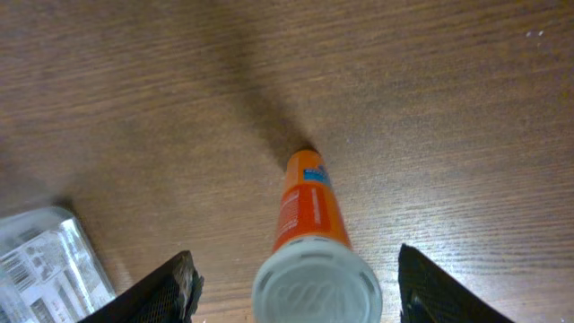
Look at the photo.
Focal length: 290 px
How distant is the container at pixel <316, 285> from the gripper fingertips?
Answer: 0.023 m.
